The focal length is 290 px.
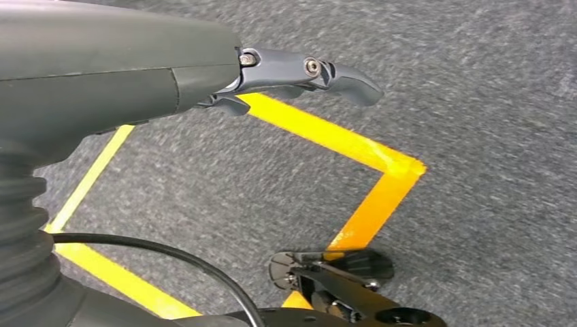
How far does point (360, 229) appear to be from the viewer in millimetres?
239

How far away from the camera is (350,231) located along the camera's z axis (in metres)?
0.239

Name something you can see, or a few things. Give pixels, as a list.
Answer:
- black cable (172, 251)
